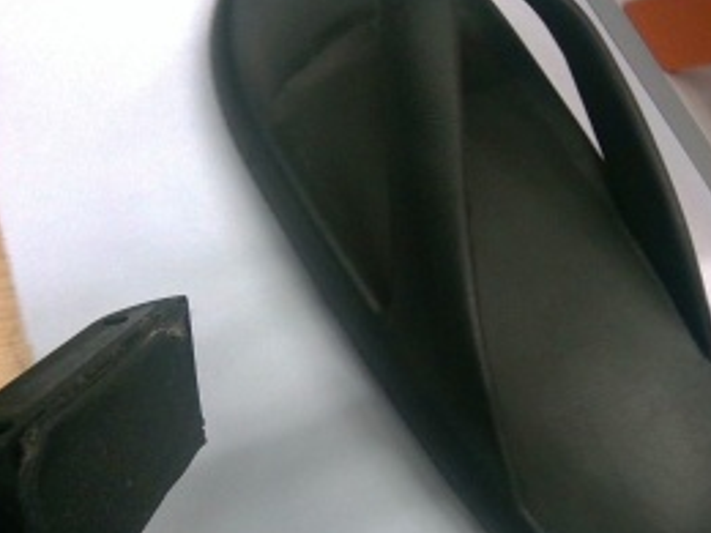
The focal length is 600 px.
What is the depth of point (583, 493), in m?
0.164
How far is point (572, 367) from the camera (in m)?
0.178
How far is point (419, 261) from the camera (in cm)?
16.2
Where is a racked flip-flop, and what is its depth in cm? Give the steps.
Position in the image: (490, 239)
Edge pixels: (372, 368), (674, 203)
Size in pixels = √((674 - 372)² + (368 - 203)²) = 344 px
Physical size ≈ 10.7 cm
Distance = focal length · physical size / size in pixels = 600 · 10.7 / 344 = 18.7 cm
